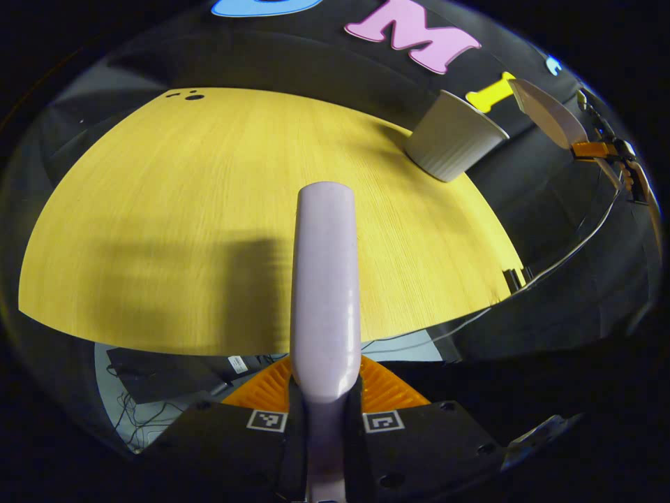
Say the depth of the point at column 172, row 230. 181 millimeters
For this image, determine the depth of the broom @ column 325, row 279. 112 millimeters
How long would a straight line from the broom @ column 325, row 279 to the point at column 412, row 219 be? 272 millimeters
closer one? the point at column 429, row 135 / the point at column 377, row 129 the point at column 429, row 135
Depth to the point at column 255, row 409, please. 63 millimeters
The point at column 443, row 165 and the point at column 255, row 409: distance? 542 millimeters
